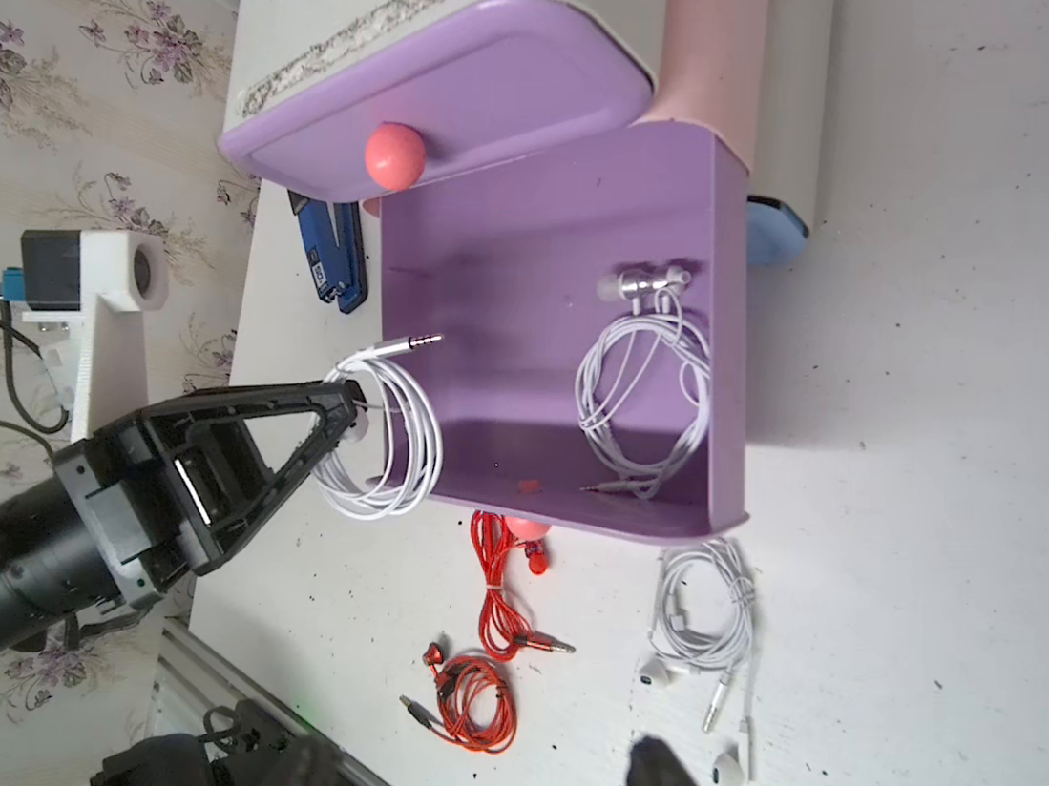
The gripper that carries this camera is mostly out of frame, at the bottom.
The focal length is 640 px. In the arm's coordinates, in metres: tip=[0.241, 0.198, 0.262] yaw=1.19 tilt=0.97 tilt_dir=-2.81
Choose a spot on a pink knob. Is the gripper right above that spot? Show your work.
Pink knob: at (392, 154)
Spot straight below the gripper: (876, 632)
Gap right in the image ≈ -0.099 m
Gap up in the image ≈ 0.166 m
Image right, in the arm's axes = (cos(yaw), sin(yaw)) = (cos(1.19), sin(1.19)) = (0.372, 0.928)
Image up, in the arm's axes = (-sin(yaw), cos(yaw)) = (-0.928, 0.372)
Move = gap right · image right + gap up · image up = -0.099 · (0.372, 0.928) + 0.166 · (-0.928, 0.372) = (-0.191, -0.030) m
Goal = tip + move = (0.241, 0.198) + (-0.191, -0.030) = (0.050, 0.168) m
Length of the move = √((-0.191)² + (-0.030)²) = 0.193 m
Lined up (within 0.02 m)? 0.193 ≥ 0.02, so no
